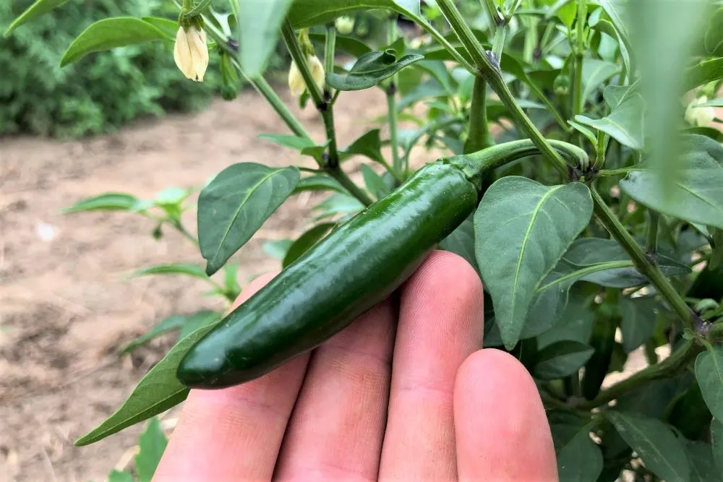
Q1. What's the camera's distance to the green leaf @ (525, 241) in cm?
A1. Around 16.7 cm.

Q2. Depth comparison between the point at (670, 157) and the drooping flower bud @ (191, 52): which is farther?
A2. The drooping flower bud @ (191, 52).

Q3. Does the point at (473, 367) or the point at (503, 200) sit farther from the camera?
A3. The point at (473, 367).

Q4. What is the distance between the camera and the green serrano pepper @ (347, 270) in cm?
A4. The green serrano pepper @ (347, 270) sits about 19.0 cm away.

